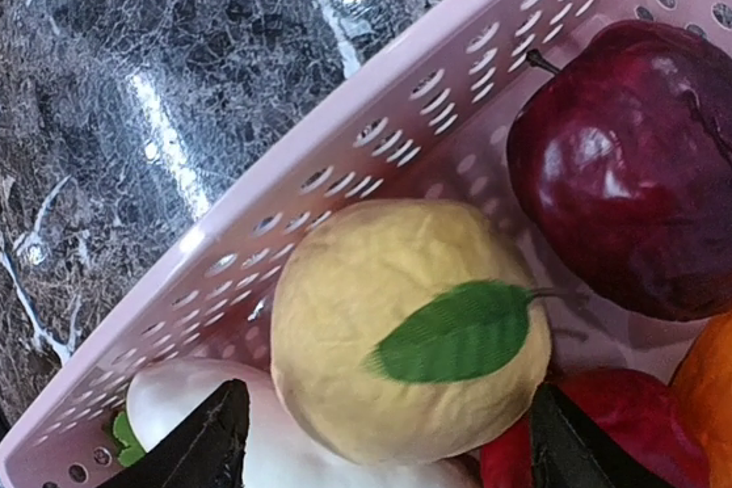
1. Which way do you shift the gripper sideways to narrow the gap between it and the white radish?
Left
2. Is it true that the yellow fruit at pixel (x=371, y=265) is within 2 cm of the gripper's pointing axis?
No
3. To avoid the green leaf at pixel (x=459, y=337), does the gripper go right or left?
Left
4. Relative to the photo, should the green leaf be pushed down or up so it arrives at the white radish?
Down
